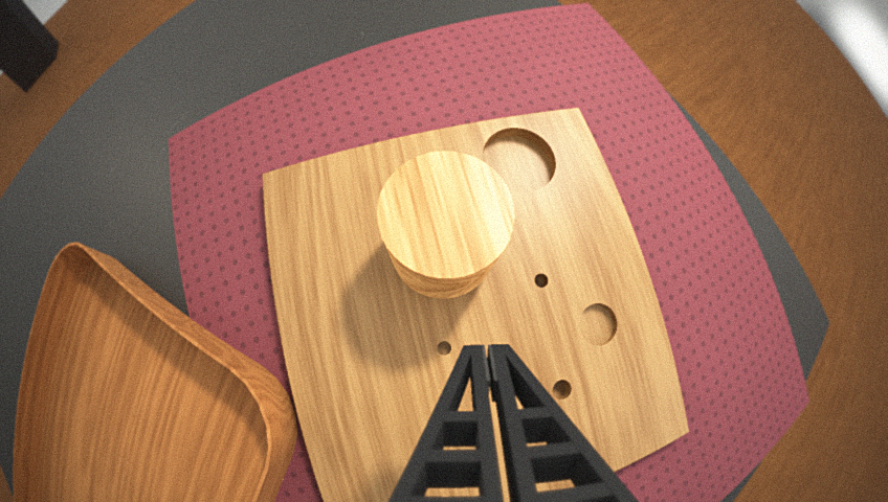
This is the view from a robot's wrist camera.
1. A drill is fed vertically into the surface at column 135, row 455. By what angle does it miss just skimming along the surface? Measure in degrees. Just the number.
90
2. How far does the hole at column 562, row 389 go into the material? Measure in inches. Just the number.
0.3
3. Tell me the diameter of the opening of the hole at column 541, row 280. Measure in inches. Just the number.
0.3
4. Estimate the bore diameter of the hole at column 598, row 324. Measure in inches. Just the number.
0.8
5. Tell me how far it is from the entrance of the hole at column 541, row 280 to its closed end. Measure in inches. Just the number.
0.3
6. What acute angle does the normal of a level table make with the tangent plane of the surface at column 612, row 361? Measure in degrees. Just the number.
90
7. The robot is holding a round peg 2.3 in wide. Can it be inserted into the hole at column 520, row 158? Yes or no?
No.
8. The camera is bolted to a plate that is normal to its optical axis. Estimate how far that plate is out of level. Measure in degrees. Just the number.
16
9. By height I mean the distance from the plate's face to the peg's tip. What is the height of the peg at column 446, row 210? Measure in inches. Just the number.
1.8
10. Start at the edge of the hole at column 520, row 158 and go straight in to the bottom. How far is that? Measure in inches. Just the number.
0.3
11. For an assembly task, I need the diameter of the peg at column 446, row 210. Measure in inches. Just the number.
1.9
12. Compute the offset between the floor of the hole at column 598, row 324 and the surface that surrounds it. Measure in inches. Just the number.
0.2
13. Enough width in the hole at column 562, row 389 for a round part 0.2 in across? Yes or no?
Yes.
